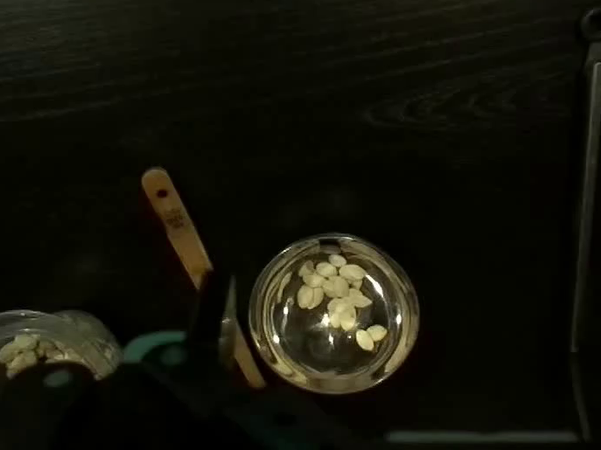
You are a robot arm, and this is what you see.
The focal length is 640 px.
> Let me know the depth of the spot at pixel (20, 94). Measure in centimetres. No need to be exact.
48
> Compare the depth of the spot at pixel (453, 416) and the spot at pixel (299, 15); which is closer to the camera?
spot at pixel (299, 15)
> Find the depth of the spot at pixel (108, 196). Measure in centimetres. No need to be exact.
50
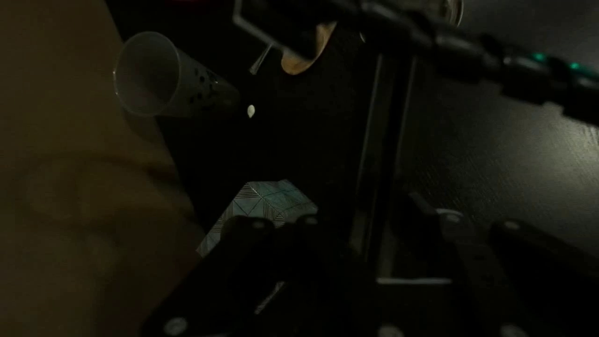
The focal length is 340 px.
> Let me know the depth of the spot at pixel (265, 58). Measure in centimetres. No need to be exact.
54
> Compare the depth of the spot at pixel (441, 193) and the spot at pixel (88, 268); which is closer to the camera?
spot at pixel (88, 268)
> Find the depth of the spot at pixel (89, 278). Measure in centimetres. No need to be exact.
38
